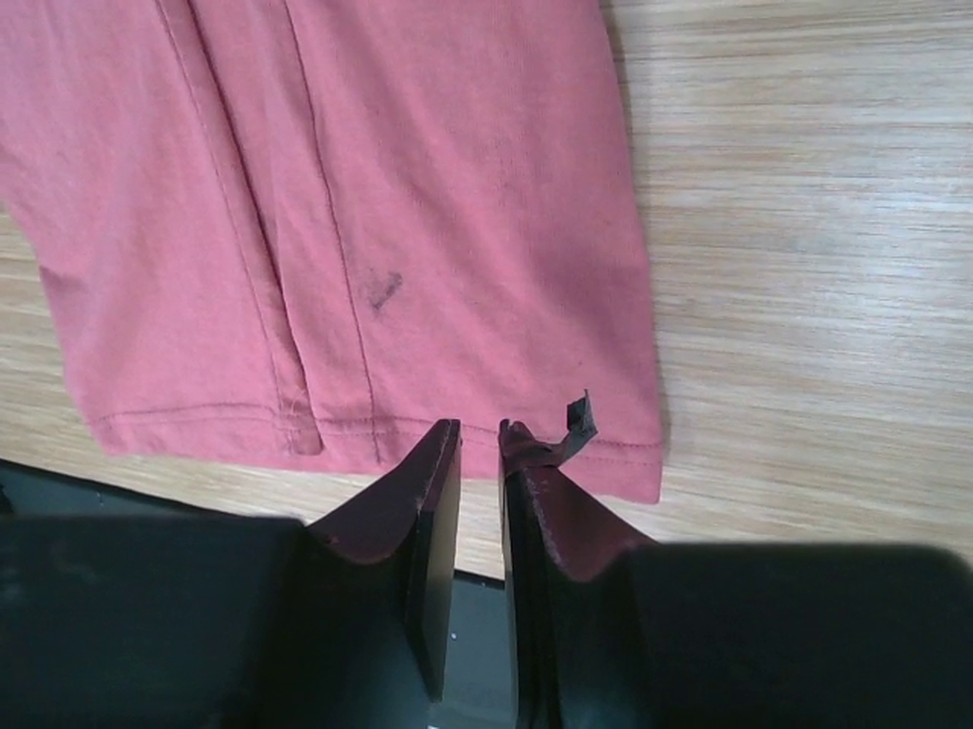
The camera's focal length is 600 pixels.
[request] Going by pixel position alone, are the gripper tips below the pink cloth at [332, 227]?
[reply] Yes
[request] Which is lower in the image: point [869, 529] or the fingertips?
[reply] Point [869, 529]
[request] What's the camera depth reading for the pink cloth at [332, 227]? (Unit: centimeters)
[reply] Approximately 21.4 cm
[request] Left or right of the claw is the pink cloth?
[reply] Left
